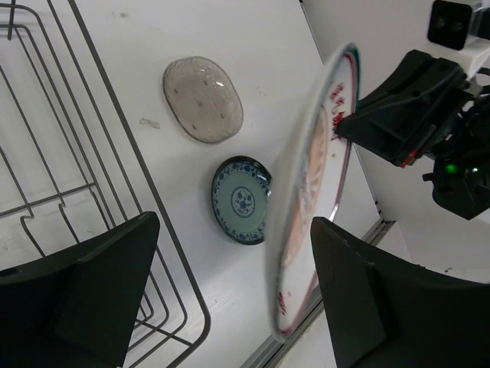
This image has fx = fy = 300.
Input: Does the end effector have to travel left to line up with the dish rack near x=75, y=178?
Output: Yes
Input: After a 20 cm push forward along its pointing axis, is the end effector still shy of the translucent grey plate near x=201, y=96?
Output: Yes
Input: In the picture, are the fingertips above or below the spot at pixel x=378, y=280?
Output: In the picture, the fingertips are above the spot at pixel x=378, y=280.
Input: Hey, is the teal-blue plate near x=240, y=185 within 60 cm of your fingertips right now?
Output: Yes
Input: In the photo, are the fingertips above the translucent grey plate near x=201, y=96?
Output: No.
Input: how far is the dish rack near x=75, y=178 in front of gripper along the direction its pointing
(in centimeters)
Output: About 14.9 cm along the axis.
